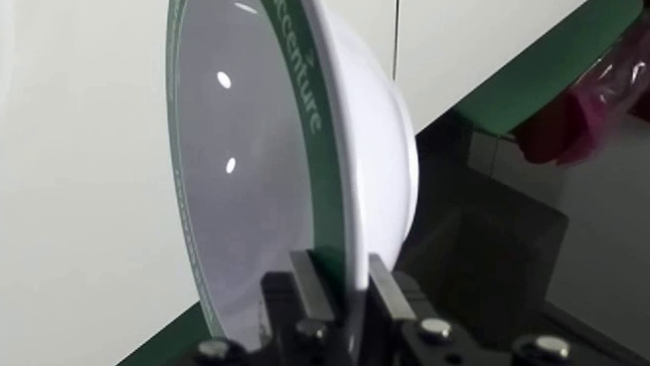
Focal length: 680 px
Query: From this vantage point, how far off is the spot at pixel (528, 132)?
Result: 191.5 centimetres.
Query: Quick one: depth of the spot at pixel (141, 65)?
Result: 58.0 centimetres.
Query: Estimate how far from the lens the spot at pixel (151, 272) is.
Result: 71.7 centimetres.
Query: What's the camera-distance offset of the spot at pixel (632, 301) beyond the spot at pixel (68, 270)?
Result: 213.7 centimetres.
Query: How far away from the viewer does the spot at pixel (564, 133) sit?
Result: 186.0 centimetres.
